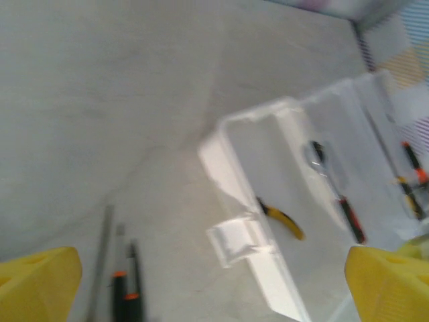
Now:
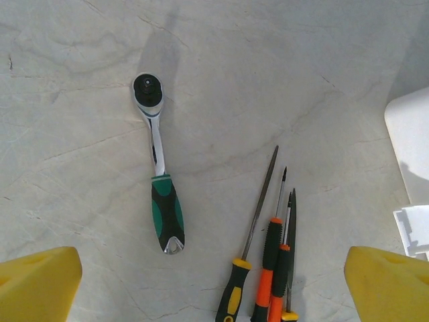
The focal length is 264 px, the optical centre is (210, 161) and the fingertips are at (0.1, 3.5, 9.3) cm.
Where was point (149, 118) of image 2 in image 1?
out of view
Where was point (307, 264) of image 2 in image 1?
[159, 304]
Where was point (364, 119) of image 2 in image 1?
[187, 163]
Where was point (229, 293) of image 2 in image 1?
out of view
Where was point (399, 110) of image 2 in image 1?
[208, 144]
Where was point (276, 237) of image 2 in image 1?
[123, 290]
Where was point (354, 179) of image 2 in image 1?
[188, 216]
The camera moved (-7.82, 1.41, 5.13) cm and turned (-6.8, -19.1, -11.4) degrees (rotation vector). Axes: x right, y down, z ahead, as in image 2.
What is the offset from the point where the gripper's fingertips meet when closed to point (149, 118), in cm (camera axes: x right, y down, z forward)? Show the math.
Same point in image 1: out of view, so can't triangulate
Estimated depth ≈ 22.5 cm
Right of the camera = (x − centre x) × depth / focal length = (149 − 210) × 22.5 / 264 = -5.2 cm
Down from the camera = (y − centre y) × depth / focal length = (118 − 161) × 22.5 / 264 = -3.7 cm
Offset = (right, down, depth) − fingertips = (-5.2, -3.7, 22.5) − (0.1, 3.5, 9.3) = (-5.3, -7.2, 13.2) cm
Between the fingers? no
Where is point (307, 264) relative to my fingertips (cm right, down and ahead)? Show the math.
Same point in image 1: (159, 304)
Lens distortion: small
Without the rotation = (159, 304) rotated by (6.8, 19.1, 11.4) degrees = (225, 260)
Shift in x = 225 − 307 = -82 px
Pixels from centre = 225 − 210 = 15 px
Depth = (focal length × move right − pixels from centre × move ahead) / shift = (264 × (-7.82) − 15 × 5.13) / (-82) = (-2064.48 − 76.95) / (-82) = -2141.43 / (-82) = 26.1 cm
Right of the camera = (x − centre x) × depth / focal length = (307 − 210) × 26.1 / 264 = 9.6 cm
Down from the camera = (y − centre y) × depth / focal length = (264 − 161) × 26.1 / 264 = 10.2 cm
Offset = (right, down, depth) − fingertips = (9.6, 10.2, 26.1) − (0.1, 3.5, 9.3) = (9.5, 6.7, 16.8) cm
Between the fingers? no
